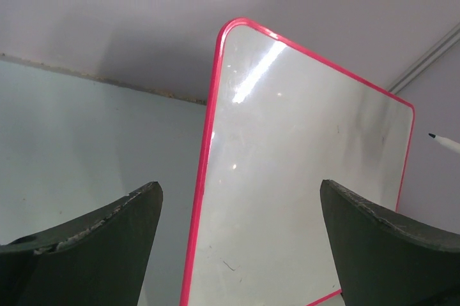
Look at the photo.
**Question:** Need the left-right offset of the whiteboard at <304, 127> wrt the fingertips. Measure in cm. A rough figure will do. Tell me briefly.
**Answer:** For the whiteboard at <304, 127>: 7 centimetres to the right.

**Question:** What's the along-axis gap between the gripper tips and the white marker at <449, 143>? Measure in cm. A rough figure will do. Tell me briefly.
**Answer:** About 11 centimetres.

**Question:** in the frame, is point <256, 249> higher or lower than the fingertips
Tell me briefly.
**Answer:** Point <256, 249> is lower in the frame.

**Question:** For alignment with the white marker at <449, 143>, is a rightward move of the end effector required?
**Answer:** Yes.

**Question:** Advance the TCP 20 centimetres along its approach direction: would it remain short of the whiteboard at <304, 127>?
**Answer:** No.

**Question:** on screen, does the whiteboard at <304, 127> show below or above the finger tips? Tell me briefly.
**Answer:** In the picture, the whiteboard at <304, 127> is above the finger tips.

